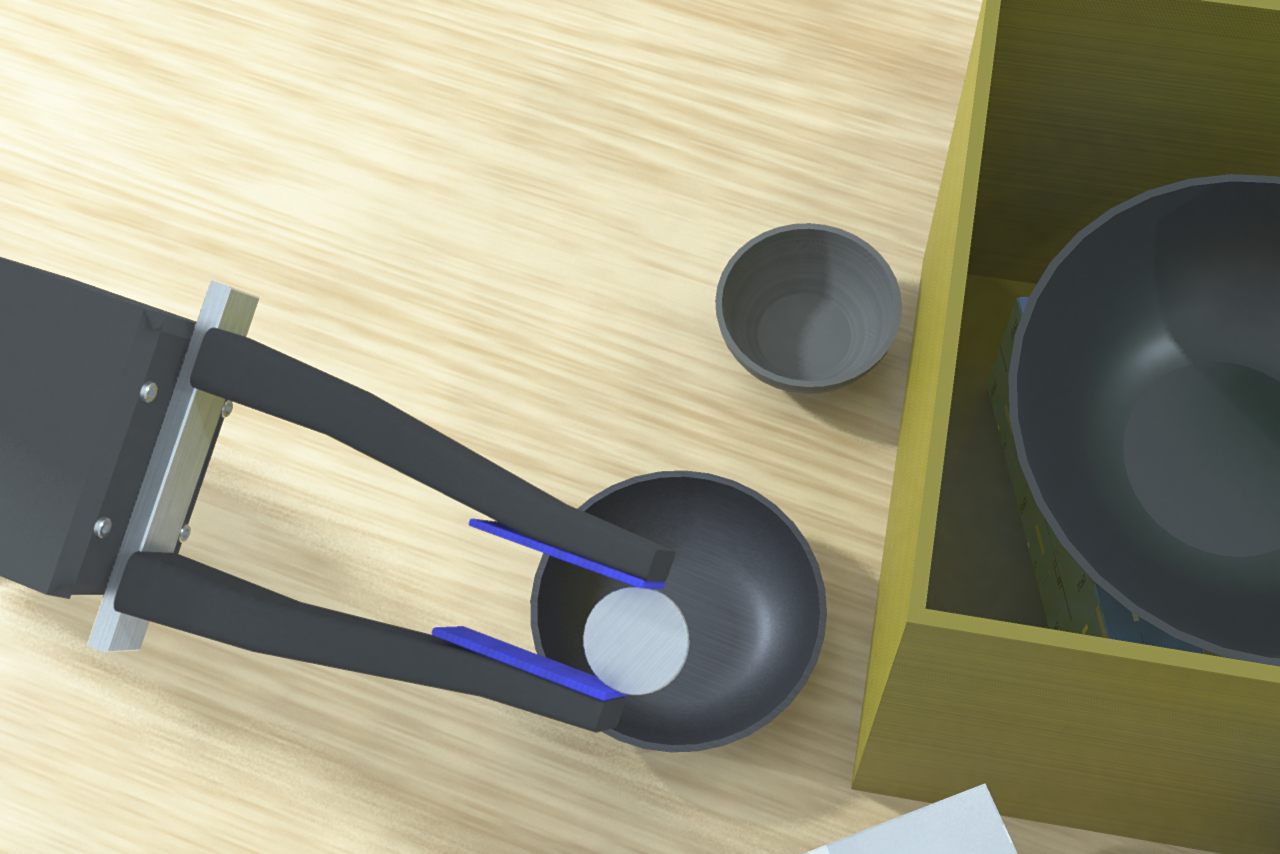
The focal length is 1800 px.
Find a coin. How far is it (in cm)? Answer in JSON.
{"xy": [636, 640], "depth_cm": 41.1}
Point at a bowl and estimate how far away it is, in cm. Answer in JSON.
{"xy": [808, 307], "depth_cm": 85.3}
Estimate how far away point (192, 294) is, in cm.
87.0
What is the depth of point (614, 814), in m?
0.759
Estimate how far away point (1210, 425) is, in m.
0.701
